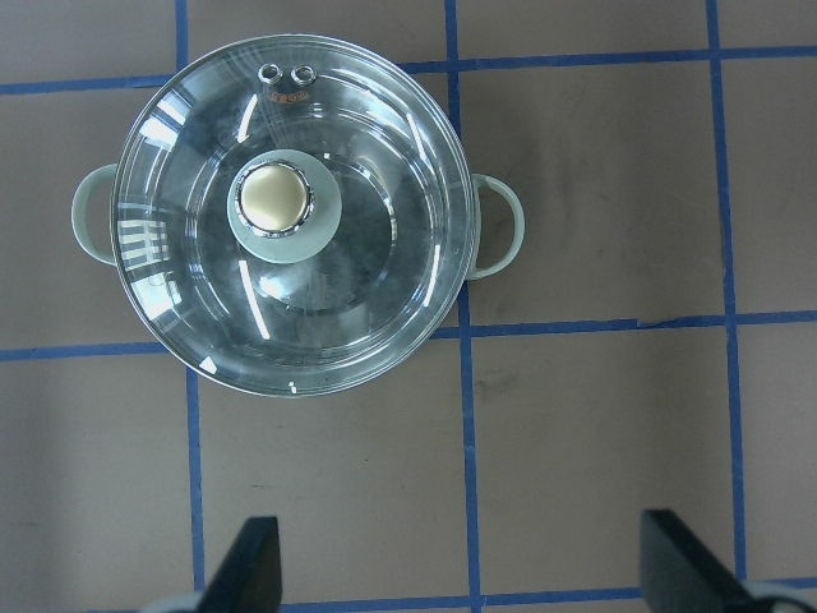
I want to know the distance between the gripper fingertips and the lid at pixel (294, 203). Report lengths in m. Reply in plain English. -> Looks like 0.221 m.
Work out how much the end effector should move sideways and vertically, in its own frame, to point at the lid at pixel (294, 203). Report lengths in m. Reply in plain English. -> It's 0.078 m left and 0.100 m up.
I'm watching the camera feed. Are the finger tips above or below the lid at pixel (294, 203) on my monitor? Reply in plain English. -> The finger tips appear below the lid at pixel (294, 203) in the image.
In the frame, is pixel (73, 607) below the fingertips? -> Yes.
